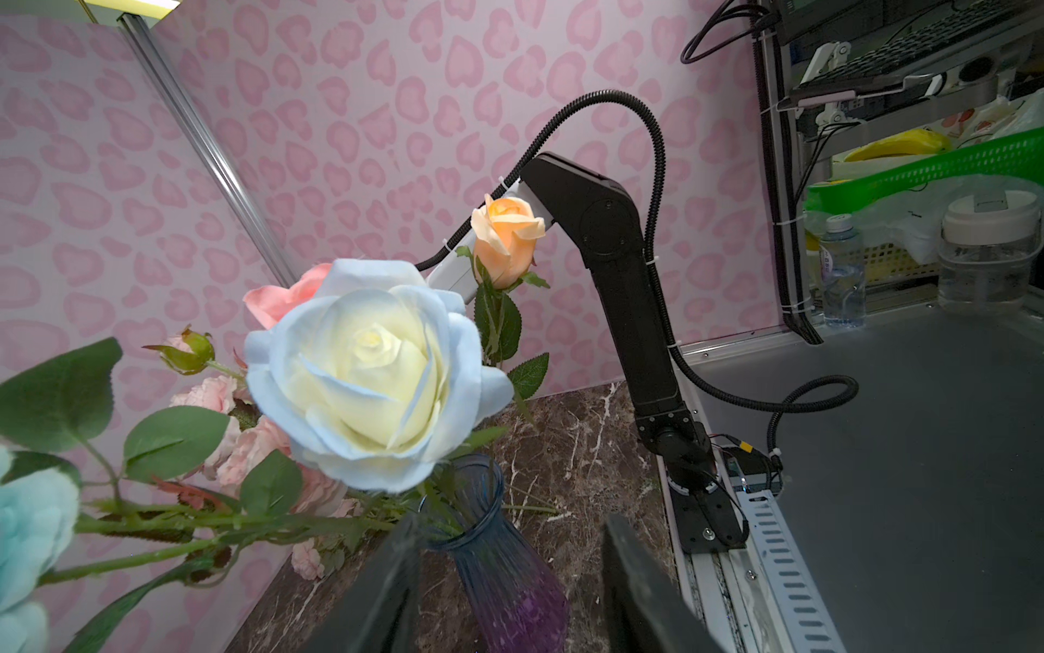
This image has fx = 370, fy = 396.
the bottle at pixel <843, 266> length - 7.3 inches
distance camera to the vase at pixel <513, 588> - 14.6 inches
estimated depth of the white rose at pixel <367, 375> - 4.5 inches
